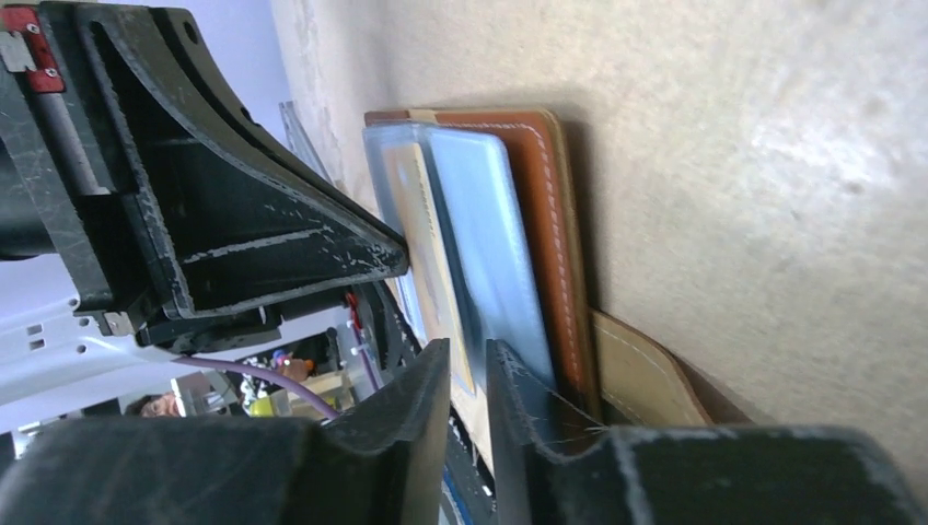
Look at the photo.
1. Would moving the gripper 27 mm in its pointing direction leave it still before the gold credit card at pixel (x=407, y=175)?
yes
